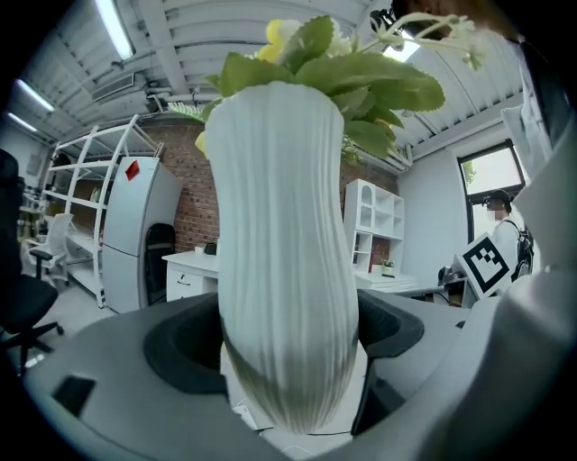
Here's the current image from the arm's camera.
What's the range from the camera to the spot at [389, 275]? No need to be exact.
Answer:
1.5 meters
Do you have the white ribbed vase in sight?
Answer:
Yes
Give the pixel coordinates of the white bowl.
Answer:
No white bowl in view
